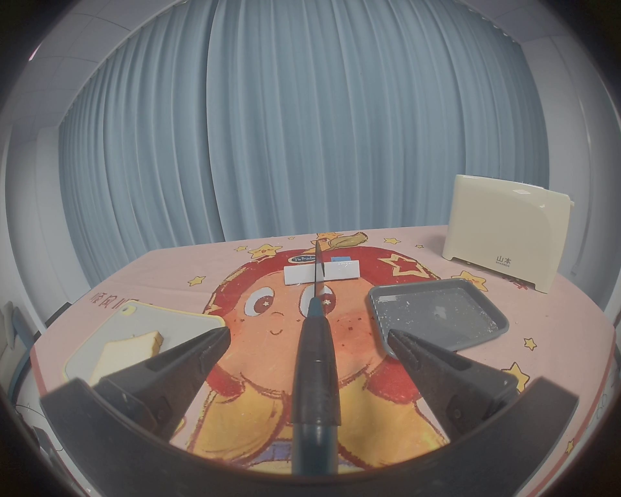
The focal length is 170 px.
depth at the grey plate-like tray (centimeters) = 15
range to the point at x=407, y=107 (centimeters) = 72
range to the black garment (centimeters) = No black garment in view.
sensor-to-point at x=385, y=361 distance (centimeters) = 13
